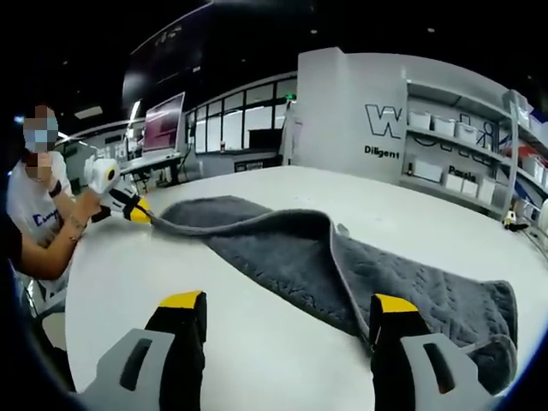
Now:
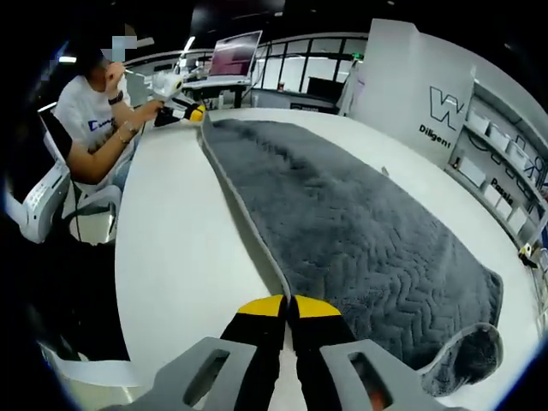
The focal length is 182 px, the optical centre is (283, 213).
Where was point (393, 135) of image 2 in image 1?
[341, 166]
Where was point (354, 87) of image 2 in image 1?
[293, 130]
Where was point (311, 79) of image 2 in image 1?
[250, 132]
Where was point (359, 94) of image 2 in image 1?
[299, 136]
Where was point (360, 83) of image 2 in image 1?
[297, 124]
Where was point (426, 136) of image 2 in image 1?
[373, 155]
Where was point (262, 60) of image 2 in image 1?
[202, 121]
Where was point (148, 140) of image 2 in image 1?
[83, 245]
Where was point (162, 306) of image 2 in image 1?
out of view
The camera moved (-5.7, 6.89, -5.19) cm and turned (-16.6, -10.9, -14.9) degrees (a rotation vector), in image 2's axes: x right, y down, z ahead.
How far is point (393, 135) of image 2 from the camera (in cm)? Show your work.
Same point in image 1: (341, 166)
Lens distortion: too large to triangulate
Estimated depth: about 211.0 cm
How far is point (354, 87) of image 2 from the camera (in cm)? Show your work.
Same point in image 1: (293, 130)
Lens distortion: too large to triangulate
Estimated depth: about 199.2 cm
